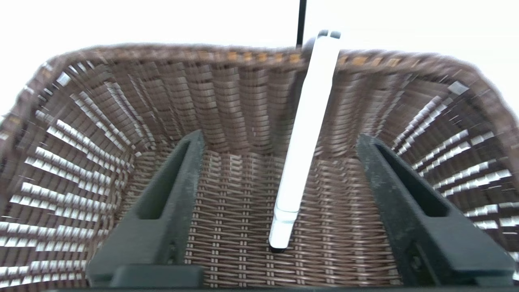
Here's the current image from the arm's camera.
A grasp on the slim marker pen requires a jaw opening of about 1.6 cm.
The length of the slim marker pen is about 15.5 cm.
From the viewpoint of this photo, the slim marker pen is 16.3 cm away.
